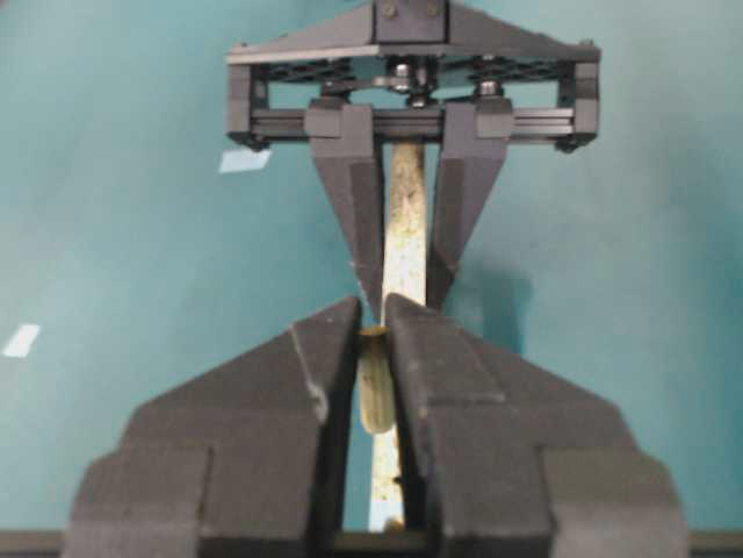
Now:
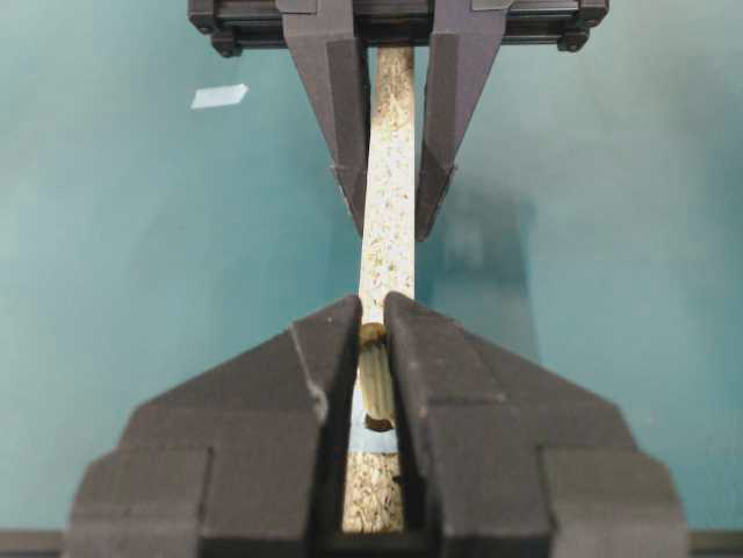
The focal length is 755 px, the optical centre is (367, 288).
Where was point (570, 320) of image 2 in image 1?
hidden
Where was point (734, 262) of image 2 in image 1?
[709, 346]
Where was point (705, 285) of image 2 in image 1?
[682, 368]
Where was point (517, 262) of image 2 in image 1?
[513, 338]
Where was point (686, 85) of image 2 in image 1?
[677, 166]
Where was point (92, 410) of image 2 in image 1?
hidden
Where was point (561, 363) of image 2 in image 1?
hidden
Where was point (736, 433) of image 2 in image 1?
[701, 511]
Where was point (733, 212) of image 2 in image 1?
[711, 296]
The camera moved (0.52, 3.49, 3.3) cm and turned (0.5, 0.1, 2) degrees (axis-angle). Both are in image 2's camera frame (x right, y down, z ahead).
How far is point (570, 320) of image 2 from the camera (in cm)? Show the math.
Same point in image 1: hidden, so can't triangulate
Depth by eye ≈ 29.8 cm
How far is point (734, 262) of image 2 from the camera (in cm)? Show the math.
Same point in image 1: (709, 346)
Lens distortion: small
With the camera's turn undone = (709, 346) rotated by (-0.5, -0.1, -2) degrees = (710, 341)
Parallax in y = 341 - 262 = 79 px
Pixels from centre = 341 - 288 = 53 px
Depth = (focal length * move down - pixels from centre * move ahead) / parallax = (755 * 3.49 - 53 * 3.3) / 79 = (2634.95 - 174.9) / 79 = 2460.05 / 79 = 31.1 cm
